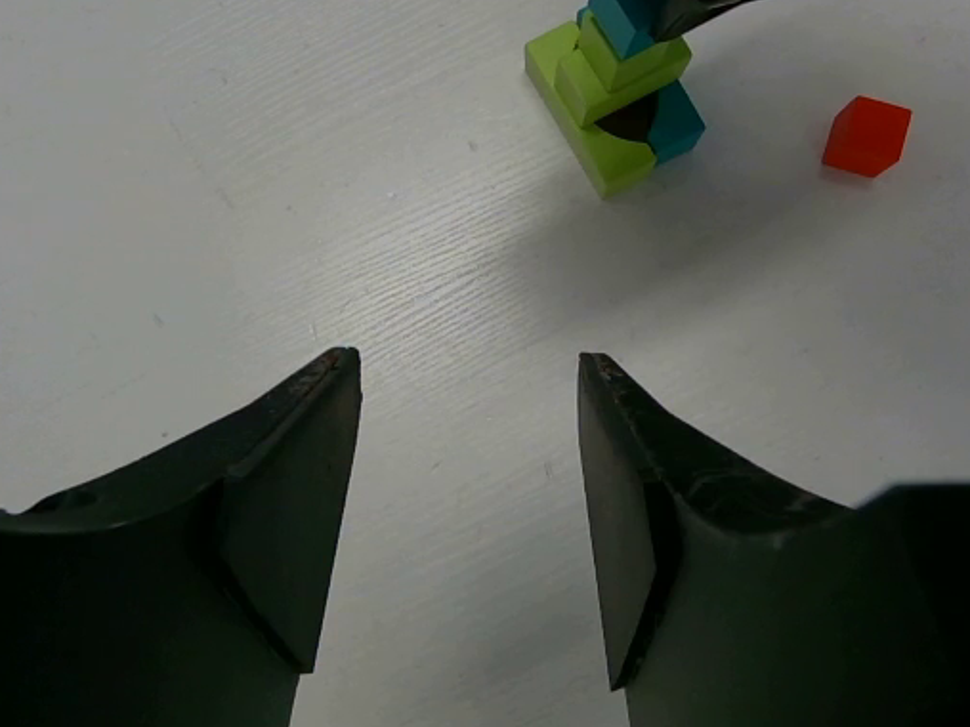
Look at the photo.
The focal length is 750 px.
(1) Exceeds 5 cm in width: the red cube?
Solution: no
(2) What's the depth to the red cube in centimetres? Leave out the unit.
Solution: 32.0
